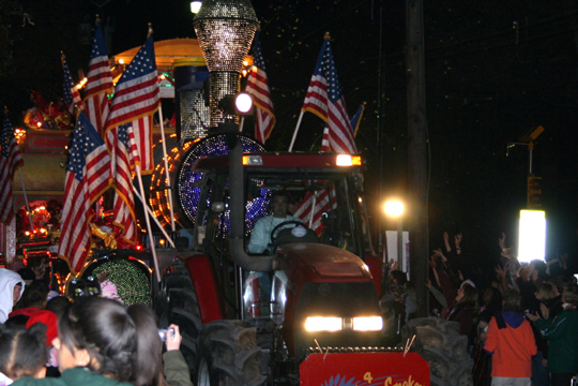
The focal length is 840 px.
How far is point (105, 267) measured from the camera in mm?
13003

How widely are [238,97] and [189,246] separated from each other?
1.97m

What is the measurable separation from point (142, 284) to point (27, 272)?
1814 millimetres

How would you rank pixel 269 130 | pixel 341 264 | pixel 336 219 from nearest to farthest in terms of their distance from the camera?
pixel 341 264
pixel 336 219
pixel 269 130

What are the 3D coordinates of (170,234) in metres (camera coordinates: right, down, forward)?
(-1.78, 0.62, 12.69)

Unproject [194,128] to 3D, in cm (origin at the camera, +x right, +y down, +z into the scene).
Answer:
(-170, -116, 1507)

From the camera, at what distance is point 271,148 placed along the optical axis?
27168 millimetres

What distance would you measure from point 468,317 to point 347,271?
4168mm

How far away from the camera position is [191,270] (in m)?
8.55

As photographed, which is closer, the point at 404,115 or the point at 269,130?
the point at 269,130

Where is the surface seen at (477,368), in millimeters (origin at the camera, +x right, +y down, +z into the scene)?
(2272, 2102, 10195)

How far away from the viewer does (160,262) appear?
473 inches

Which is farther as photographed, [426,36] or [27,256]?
[426,36]

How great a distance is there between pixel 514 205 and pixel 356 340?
25762 mm

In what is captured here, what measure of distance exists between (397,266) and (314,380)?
27.9ft

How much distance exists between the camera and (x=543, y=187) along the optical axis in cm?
3648

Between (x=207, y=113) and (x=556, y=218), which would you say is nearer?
(x=207, y=113)

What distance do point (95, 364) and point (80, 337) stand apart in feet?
0.39

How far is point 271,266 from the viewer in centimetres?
803

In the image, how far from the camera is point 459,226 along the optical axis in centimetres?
3136

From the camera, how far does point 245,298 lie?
833cm

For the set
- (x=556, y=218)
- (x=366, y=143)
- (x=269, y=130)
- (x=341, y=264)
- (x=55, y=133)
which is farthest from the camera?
(x=556, y=218)

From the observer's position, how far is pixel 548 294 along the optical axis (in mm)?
10035
